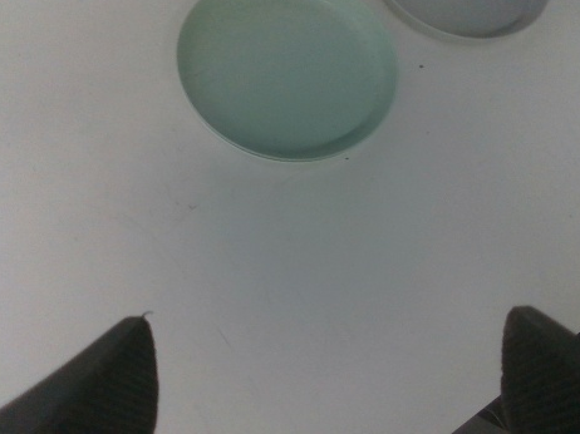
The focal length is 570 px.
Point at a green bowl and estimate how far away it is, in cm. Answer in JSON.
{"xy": [286, 58], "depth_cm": 49.0}
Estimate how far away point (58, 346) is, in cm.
37.8
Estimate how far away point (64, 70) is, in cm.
45.5
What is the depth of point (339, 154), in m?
0.46
